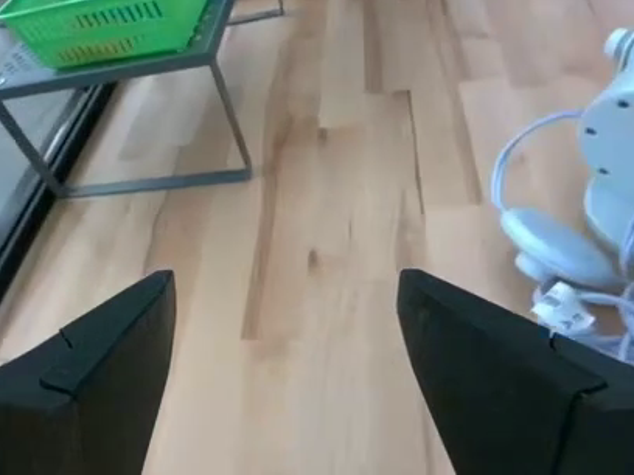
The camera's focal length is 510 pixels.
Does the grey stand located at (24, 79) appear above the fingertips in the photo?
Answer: Yes.
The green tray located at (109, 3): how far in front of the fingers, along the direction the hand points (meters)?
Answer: Roughly 0.273 meters ahead of the tips.
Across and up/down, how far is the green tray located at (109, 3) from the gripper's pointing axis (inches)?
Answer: The gripper should go 4.1 inches left and 2.5 inches up.
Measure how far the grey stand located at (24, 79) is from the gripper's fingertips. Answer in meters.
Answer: Around 0.385 meters, I'd say.
